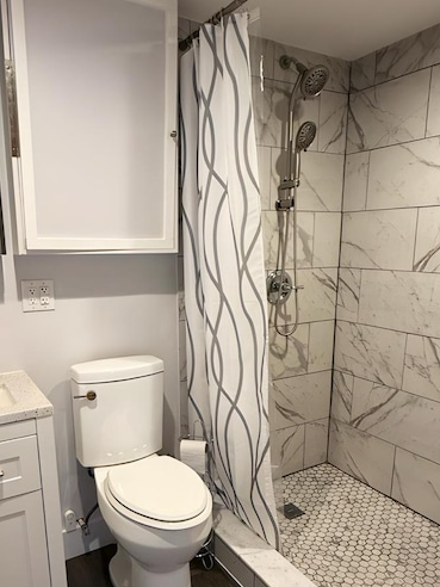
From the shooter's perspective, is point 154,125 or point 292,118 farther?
point 292,118

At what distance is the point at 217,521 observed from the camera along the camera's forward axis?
77.0 inches

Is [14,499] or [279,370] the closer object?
[14,499]

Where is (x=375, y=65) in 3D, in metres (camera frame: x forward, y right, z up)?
(2.42, 0.76, 1.12)

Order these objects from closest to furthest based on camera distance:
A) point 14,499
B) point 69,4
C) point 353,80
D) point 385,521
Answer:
point 14,499, point 69,4, point 385,521, point 353,80

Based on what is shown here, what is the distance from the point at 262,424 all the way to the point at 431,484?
104 centimetres

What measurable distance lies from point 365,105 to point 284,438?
5.98 ft

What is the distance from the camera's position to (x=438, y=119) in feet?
7.06

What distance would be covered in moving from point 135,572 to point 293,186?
72.6 inches

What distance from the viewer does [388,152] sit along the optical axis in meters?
2.36

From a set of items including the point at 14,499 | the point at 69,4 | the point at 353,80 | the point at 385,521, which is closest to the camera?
the point at 14,499

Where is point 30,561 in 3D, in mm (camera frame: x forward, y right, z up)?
(1351, -628, -888)

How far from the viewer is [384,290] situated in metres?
2.38

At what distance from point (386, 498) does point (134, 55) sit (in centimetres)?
242

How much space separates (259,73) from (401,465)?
1.95 meters

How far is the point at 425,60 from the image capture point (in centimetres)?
220

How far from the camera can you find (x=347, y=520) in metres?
2.16

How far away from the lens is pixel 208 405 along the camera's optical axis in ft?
6.55

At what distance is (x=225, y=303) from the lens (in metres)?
1.81

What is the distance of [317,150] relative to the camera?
97.3 inches

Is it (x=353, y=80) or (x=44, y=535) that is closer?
(x=44, y=535)

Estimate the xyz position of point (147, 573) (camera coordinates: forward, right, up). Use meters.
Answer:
(1.48, -0.26, -1.00)

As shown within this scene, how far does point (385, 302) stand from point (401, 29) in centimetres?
124
